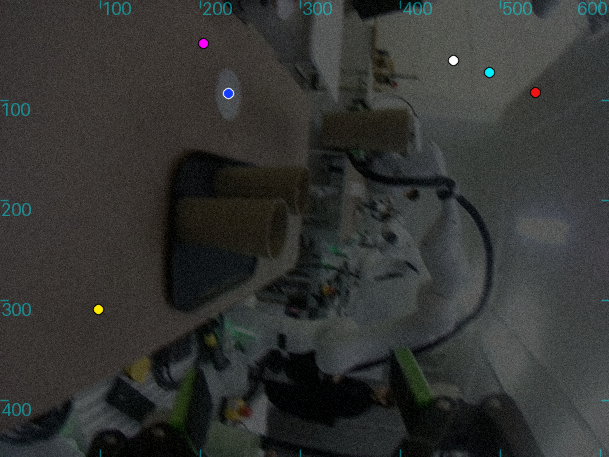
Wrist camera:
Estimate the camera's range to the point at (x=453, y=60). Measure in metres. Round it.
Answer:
3.7 m
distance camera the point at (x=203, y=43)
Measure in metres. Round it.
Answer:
0.5 m
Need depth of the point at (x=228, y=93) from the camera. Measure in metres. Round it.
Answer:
0.6 m
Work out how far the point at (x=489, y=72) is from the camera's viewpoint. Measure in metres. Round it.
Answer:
3.5 m
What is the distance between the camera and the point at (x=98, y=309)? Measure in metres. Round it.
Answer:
0.4 m
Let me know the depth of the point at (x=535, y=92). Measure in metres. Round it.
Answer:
2.8 m
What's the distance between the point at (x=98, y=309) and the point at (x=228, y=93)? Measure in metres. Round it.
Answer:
0.5 m
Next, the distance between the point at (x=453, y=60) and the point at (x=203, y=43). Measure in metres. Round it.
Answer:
4.3 m
